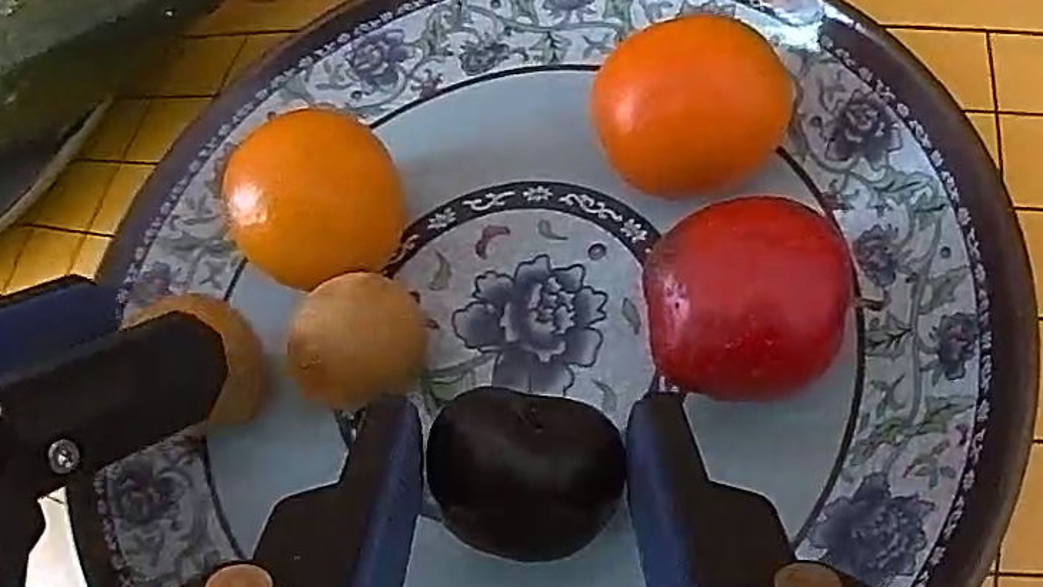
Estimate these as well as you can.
If a spotlight sweeping sideways lit the red fruit at [753, 282] first and then the small tan fruit at [356, 333], which way was it moving, left or right? -> left
If a robot asked for the item further left, in the camera's view, chose wrongly, which did it take, the small tan fruit at [356, 333] or the red fruit at [753, 282]? -> the red fruit
